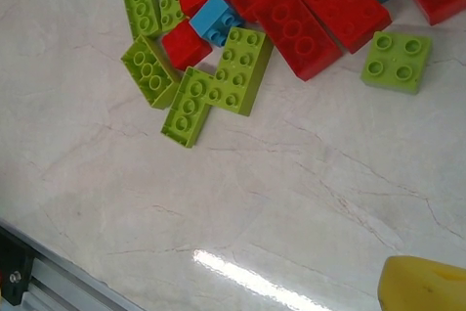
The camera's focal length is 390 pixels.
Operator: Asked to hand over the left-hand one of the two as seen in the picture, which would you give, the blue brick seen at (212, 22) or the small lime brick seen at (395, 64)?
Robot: The blue brick
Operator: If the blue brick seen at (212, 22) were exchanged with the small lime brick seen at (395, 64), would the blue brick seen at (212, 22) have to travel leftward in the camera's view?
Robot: No
